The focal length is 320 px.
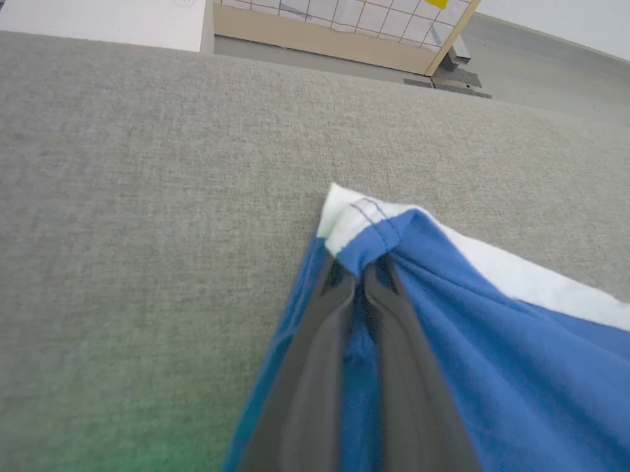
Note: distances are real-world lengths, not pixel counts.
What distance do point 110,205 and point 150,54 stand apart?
7.4cm

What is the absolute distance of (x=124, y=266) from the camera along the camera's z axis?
9.8cm

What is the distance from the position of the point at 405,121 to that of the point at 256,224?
0.09 metres

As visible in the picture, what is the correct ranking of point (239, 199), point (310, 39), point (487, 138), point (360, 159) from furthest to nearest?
1. point (310, 39)
2. point (487, 138)
3. point (360, 159)
4. point (239, 199)

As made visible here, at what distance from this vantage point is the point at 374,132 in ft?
0.47

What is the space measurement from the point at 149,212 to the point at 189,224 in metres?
0.01

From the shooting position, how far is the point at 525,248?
134mm

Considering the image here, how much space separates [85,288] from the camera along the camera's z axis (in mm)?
94

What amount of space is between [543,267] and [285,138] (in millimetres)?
123

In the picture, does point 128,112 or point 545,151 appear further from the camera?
point 545,151

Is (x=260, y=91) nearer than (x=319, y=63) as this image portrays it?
Yes

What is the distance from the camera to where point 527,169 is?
0.16 metres

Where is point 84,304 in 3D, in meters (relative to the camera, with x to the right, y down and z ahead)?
(-0.062, 0.018, 0.092)

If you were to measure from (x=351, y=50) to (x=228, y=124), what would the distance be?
0.62 metres

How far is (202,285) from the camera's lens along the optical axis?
0.10m

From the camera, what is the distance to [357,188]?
0.13m

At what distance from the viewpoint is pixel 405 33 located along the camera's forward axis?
0.59m

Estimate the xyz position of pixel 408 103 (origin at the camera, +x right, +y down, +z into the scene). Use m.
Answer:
(0.048, -0.069, 0.160)

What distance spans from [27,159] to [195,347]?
81 mm

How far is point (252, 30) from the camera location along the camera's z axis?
0.60 meters

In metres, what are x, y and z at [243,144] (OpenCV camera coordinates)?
(-0.027, -0.035, 0.126)

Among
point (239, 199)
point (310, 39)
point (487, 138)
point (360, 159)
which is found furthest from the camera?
point (310, 39)

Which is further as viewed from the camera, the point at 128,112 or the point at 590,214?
the point at 590,214
